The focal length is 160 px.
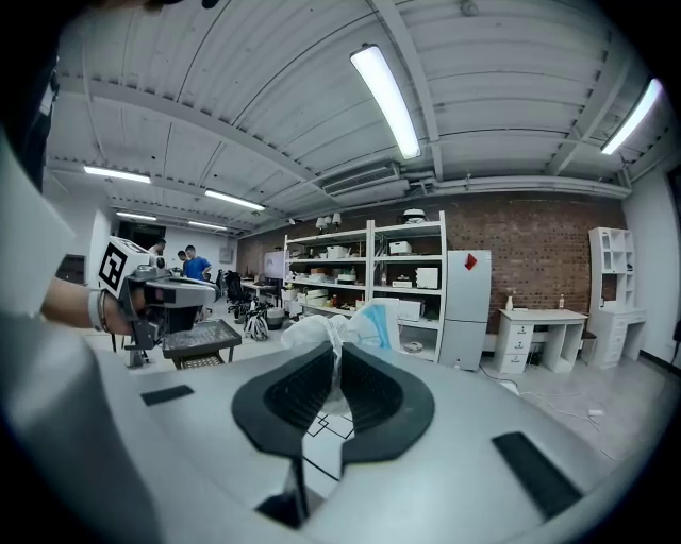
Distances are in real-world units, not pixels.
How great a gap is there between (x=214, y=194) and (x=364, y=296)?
3.101 metres

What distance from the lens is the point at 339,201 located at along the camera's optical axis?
2971mm

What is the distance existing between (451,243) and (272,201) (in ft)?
12.624

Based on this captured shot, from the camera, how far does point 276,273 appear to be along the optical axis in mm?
3948

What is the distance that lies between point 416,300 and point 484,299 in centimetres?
87.7

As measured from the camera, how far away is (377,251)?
9.150ft

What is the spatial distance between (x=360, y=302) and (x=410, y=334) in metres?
1.045

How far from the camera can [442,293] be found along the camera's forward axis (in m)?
1.723

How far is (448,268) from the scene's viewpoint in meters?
1.743

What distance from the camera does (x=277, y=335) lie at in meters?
2.841

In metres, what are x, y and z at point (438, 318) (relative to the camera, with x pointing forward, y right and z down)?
(1.990, 1.379, 0.716)

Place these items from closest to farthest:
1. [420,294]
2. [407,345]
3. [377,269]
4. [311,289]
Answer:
[407,345], [420,294], [377,269], [311,289]

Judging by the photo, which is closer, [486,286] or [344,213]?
[486,286]

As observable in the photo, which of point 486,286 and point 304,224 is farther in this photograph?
point 304,224

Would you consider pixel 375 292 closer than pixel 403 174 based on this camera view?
No

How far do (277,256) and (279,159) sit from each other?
97.27 inches

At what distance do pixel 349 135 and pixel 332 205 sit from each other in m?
1.883

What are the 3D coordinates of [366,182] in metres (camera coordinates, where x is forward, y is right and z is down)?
(2.273, 0.401, -1.302)

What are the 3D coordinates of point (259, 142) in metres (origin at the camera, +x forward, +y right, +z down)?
(1.657, -1.060, -1.627)

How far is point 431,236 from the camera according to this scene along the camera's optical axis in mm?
2387

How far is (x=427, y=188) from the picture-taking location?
2.255 meters

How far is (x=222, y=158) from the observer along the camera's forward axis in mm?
1886

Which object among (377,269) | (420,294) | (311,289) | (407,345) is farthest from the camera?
(311,289)
